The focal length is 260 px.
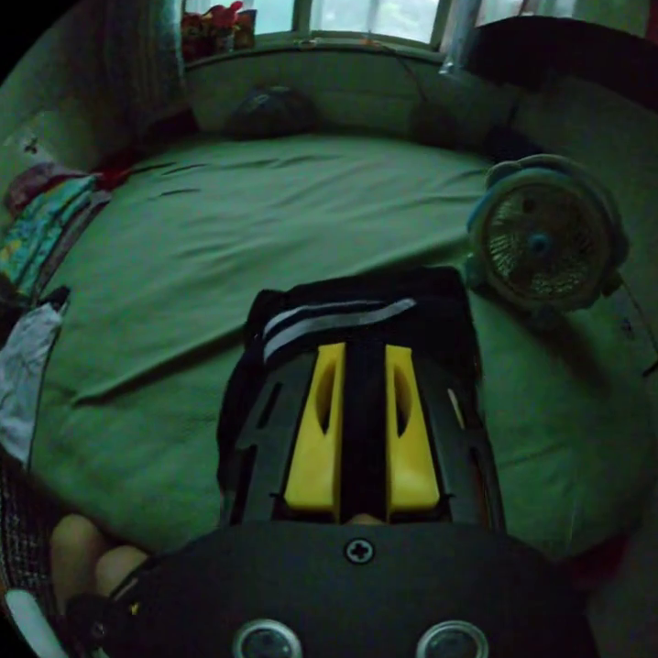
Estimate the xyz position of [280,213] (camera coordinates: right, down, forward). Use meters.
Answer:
(-0.134, -0.310, 0.657)

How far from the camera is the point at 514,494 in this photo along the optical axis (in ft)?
0.876

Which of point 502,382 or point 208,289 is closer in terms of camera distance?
point 502,382

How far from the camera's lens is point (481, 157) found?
3.506 feet

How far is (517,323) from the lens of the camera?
443 mm

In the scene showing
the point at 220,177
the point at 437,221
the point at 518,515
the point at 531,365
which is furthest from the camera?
the point at 220,177

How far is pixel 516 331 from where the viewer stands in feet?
1.423

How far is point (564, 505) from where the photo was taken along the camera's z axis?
0.776 feet

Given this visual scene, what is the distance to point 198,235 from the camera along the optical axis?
61.1 cm

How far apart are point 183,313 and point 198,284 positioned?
0.074 meters

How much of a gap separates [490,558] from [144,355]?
561 mm

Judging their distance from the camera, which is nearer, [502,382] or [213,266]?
[502,382]

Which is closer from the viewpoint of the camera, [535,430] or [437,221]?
[535,430]

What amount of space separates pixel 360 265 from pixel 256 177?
587 millimetres

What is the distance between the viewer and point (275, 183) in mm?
774

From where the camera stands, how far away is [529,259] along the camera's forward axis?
0.405 metres

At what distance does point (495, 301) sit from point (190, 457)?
650mm

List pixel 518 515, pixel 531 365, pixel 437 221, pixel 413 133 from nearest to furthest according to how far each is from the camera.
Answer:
pixel 518 515 → pixel 531 365 → pixel 437 221 → pixel 413 133

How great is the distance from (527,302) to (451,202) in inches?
18.05

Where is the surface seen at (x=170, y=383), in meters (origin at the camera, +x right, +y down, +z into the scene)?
(-0.282, 0.087, 0.405)

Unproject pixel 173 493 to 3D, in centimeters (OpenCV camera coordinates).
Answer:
(-25.0, 23.8, 30.6)

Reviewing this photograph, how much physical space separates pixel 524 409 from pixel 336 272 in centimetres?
44.3

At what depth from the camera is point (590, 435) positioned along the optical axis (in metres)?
0.296
